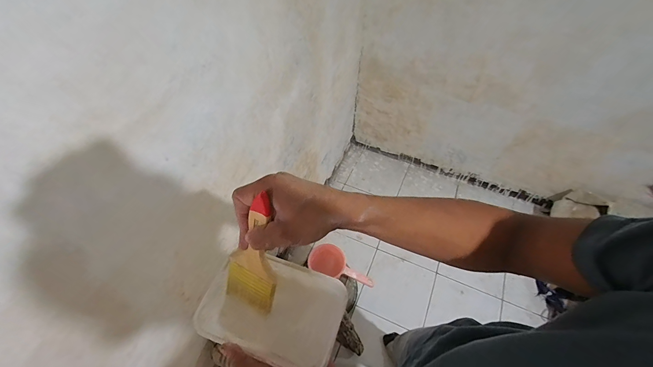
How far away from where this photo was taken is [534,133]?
55.46 inches

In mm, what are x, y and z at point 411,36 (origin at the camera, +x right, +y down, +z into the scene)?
(367, -634, 1297)

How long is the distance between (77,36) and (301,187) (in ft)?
1.134

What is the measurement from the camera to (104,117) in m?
0.441

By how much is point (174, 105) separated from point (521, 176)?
169.7 cm

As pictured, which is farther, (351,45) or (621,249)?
(351,45)

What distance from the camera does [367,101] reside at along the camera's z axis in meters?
1.602

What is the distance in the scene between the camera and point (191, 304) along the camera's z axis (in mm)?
785

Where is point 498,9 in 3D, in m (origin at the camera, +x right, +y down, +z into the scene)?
(0.617, -0.625, 1.083)

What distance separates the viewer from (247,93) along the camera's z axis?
2.367ft

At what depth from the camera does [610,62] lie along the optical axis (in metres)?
1.127

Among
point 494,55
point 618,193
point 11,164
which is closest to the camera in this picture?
point 11,164

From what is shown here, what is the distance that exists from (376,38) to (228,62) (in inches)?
35.68

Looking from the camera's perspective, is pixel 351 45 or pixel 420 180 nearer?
pixel 351 45

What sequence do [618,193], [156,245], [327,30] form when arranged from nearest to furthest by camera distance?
1. [156,245]
2. [327,30]
3. [618,193]

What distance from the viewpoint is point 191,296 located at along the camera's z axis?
0.787 meters

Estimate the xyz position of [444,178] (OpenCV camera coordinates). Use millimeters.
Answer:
(697, -27, 1777)

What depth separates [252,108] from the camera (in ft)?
2.528

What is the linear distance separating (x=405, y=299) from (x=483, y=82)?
101.6cm

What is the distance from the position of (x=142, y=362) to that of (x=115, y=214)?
42.9cm

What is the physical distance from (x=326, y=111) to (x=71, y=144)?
100.2cm

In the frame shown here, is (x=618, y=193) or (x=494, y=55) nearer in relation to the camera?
(x=494, y=55)

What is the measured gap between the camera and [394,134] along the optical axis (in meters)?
1.707
